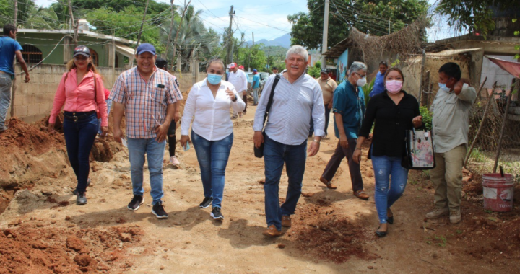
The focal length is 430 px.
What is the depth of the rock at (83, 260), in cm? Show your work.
Opposite edges: (73, 259), (91, 259)
Real span: about 15.4 cm
Apparent span = 91 - 73 = 18 px
Depth = focal length * real span / apparent span = 430 * 15.4 / 18 = 367.9 cm
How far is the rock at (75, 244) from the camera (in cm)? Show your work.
Opposite edges: (66, 238), (83, 248)
Real span: about 17.8 cm
Apparent span = sqrt((83 - 66)^2 + (248 - 238)^2) = 20 px
Depth = focal length * real span / apparent span = 430 * 17.8 / 20 = 382.7 cm
